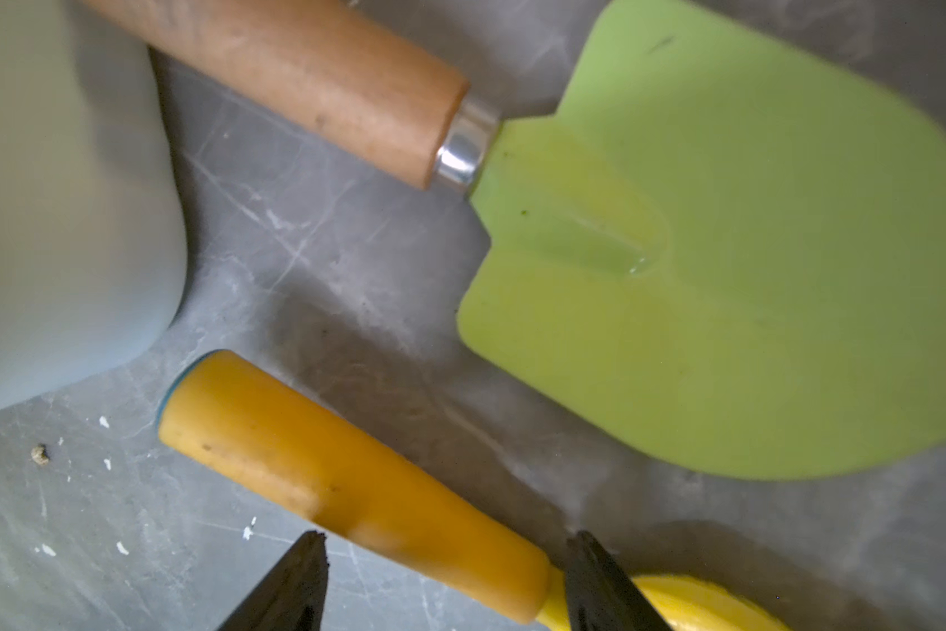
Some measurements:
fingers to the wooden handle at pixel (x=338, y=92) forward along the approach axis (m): 0.021
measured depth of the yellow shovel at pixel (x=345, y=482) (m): 0.088
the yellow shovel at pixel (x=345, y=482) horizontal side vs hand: left
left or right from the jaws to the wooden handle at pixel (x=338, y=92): left
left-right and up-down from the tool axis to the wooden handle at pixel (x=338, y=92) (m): 0.019 left; 0.095 up
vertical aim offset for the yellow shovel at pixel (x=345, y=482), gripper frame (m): 0.020 up
